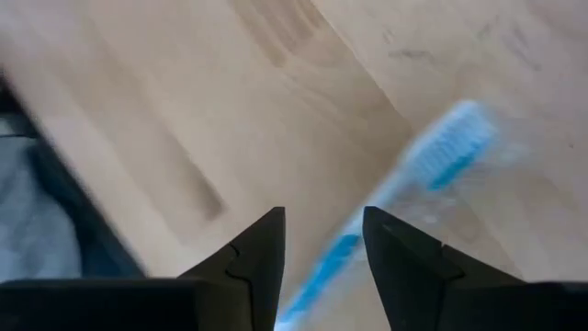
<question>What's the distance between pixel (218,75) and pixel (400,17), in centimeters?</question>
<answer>8.1 cm</answer>
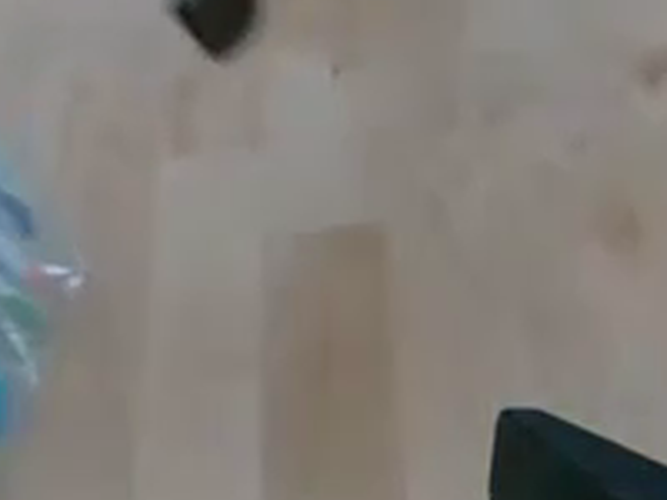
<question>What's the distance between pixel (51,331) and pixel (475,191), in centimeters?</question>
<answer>17.5 cm</answer>
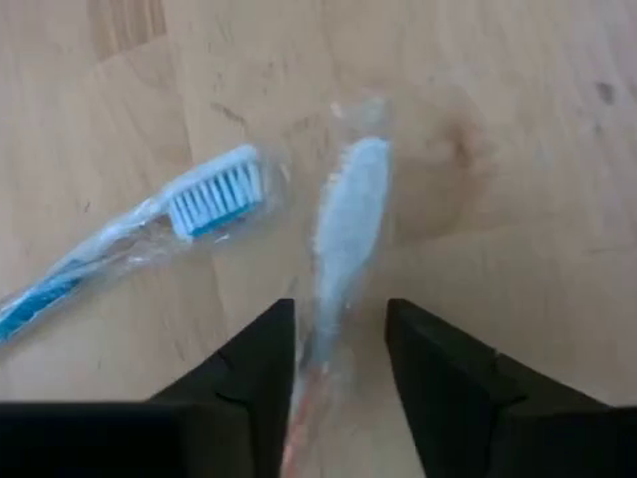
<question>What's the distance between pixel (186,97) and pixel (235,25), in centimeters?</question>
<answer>2.5 cm</answer>
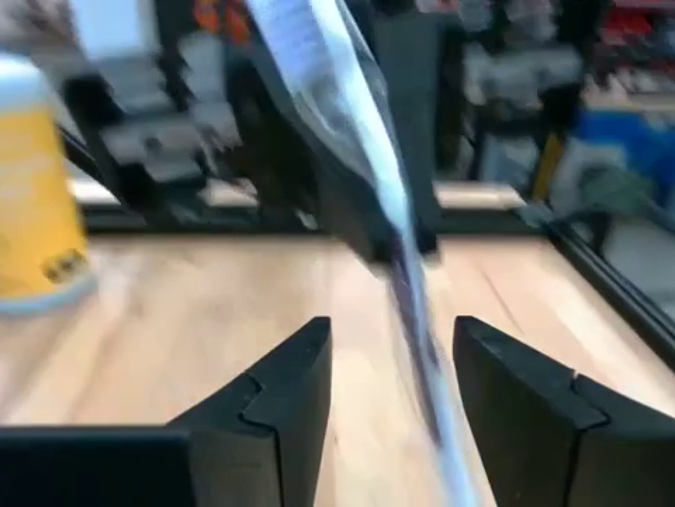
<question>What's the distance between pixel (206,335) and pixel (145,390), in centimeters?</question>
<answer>7.4 cm</answer>
